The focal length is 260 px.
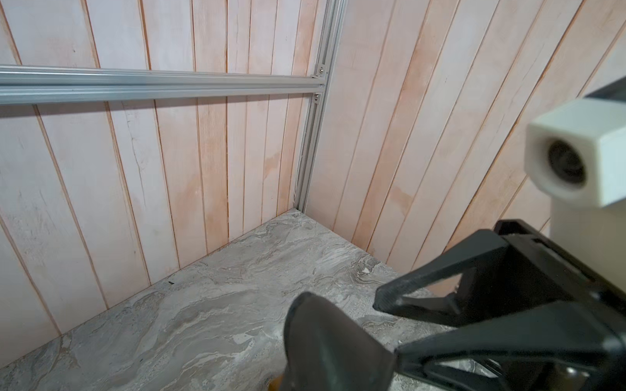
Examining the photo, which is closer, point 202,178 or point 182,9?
point 182,9

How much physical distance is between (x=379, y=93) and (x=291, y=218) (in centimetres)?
40.3

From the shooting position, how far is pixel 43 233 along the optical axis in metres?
0.35

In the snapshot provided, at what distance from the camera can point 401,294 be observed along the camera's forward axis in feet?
0.48

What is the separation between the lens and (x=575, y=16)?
44.7 centimetres

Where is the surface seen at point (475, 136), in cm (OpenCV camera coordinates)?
(34.6, -11.6, 56.4)

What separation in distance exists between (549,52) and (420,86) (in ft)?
0.70

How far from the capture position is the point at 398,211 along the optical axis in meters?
0.70

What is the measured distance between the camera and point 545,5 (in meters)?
0.46

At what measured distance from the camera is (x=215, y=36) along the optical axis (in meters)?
0.45

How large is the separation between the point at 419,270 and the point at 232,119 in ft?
1.59

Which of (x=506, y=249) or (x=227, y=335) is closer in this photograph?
(x=506, y=249)

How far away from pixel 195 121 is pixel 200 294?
0.32 metres

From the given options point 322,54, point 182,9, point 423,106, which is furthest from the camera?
point 322,54

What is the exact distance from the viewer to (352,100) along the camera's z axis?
68.3cm

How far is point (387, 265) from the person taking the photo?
704 mm

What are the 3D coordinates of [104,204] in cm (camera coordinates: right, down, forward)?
(-32.1, 1.3, 39.8)

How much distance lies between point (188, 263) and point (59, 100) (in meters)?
0.37

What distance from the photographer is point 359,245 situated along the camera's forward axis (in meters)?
0.79

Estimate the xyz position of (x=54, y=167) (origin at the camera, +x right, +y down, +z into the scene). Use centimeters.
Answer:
(-33.2, -3.4, 33.6)

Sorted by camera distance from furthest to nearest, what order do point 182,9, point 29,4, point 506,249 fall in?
1. point 182,9
2. point 29,4
3. point 506,249

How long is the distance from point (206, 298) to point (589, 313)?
0.55 meters

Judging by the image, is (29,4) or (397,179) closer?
(29,4)
